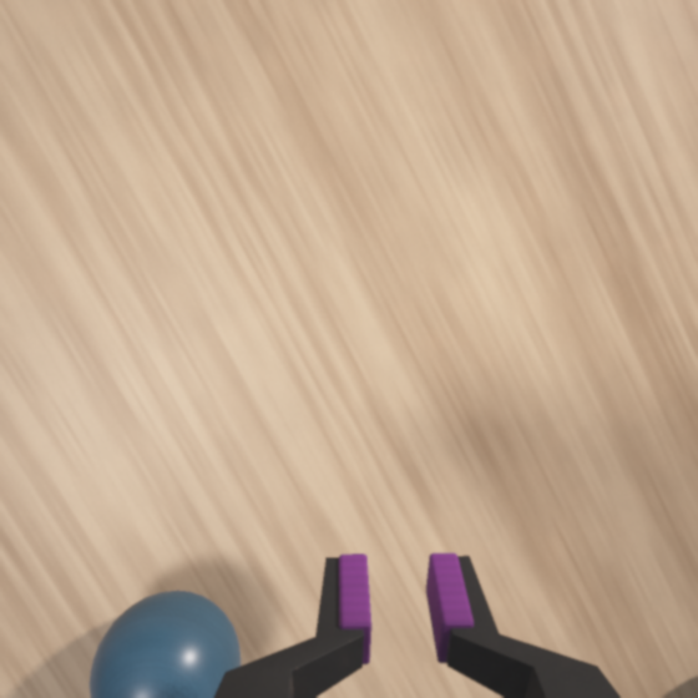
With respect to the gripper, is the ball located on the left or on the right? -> left
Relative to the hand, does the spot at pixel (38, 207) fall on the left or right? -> left
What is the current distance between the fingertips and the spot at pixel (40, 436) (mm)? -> 173
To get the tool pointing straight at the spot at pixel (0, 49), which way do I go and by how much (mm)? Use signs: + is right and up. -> [-146, 117]
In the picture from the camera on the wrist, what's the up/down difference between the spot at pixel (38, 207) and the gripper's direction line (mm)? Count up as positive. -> 61
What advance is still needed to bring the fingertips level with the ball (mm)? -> 30
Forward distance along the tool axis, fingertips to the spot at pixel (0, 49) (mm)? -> 156
